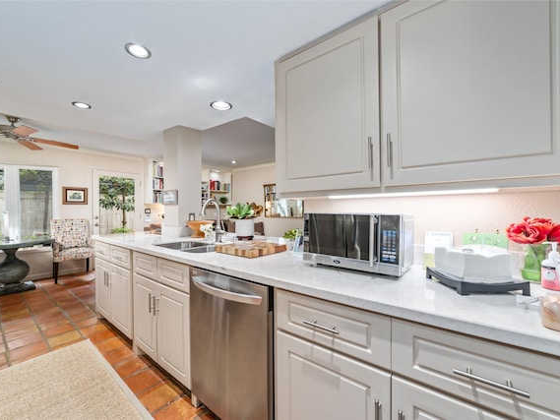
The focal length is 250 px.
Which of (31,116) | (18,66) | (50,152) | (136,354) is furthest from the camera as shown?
(50,152)

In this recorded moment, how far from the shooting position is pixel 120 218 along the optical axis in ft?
16.9

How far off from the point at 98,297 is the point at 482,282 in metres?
3.33

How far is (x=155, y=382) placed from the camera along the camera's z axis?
1791 millimetres

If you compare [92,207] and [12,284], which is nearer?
[12,284]

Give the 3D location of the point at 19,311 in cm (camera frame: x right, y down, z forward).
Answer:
(-312, 121, 295)

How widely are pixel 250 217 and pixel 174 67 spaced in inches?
51.9

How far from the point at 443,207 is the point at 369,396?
1020mm

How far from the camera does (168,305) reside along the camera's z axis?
1.73 meters

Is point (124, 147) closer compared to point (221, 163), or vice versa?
point (124, 147)

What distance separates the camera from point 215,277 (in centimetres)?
140

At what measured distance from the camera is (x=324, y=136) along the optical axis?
1384 millimetres

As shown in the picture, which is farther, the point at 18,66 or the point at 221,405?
the point at 18,66

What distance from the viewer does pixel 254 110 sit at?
249 cm

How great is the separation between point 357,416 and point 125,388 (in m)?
1.65

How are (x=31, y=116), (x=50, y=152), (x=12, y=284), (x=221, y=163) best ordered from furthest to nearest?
(x=221, y=163)
(x=50, y=152)
(x=12, y=284)
(x=31, y=116)

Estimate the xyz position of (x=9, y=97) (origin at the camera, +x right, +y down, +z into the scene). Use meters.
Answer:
(-2.40, -0.99, 2.18)

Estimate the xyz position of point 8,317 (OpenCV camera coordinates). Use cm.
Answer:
(-307, 121, 278)

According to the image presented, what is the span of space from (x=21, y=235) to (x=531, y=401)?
6.04 m

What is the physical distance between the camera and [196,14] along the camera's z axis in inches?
50.4

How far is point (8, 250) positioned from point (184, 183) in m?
2.99

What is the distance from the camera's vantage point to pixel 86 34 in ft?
4.65

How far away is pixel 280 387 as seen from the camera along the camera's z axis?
1148 millimetres
